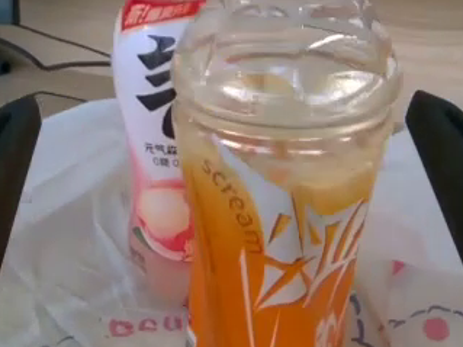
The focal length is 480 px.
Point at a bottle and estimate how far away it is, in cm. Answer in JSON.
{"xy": [283, 63], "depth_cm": 12.1}
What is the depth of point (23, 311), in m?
0.275
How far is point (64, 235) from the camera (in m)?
0.329
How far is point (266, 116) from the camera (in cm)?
12.4
